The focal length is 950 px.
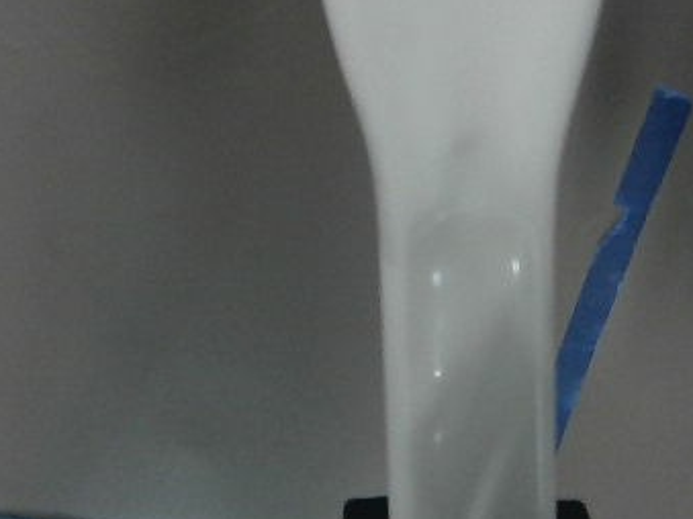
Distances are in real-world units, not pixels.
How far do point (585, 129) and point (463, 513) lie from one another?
127 millimetres

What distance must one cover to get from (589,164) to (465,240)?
4.79 inches

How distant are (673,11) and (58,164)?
0.521 feet

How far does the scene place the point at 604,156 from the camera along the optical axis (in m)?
0.234

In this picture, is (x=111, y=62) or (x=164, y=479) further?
(x=164, y=479)

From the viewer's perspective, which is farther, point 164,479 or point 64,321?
point 164,479

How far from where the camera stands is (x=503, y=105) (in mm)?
122

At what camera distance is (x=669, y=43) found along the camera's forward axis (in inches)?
8.41

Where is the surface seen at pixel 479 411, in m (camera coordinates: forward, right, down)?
(0.127, 0.018, 0.020)

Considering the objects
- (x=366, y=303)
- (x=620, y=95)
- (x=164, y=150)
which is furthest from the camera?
(x=366, y=303)

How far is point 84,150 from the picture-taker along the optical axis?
249mm

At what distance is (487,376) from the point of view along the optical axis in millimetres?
126

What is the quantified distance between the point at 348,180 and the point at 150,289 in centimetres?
7.0

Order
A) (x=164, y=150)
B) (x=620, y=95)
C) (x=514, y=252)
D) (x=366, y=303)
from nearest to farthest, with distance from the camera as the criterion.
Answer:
(x=514, y=252) < (x=620, y=95) < (x=164, y=150) < (x=366, y=303)

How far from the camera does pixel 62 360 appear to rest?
29.7 cm

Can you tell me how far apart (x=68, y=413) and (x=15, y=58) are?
0.125 metres

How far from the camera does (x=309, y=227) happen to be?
25.6cm

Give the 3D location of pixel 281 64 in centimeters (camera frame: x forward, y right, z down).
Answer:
(22.8, -1.6, -4.7)

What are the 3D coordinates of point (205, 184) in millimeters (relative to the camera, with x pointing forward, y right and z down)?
(252, -37, -20)

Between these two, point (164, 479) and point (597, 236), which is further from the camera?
point (164, 479)

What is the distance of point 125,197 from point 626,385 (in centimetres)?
15.4

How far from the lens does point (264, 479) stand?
32.1 cm

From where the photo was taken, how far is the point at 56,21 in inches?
8.95
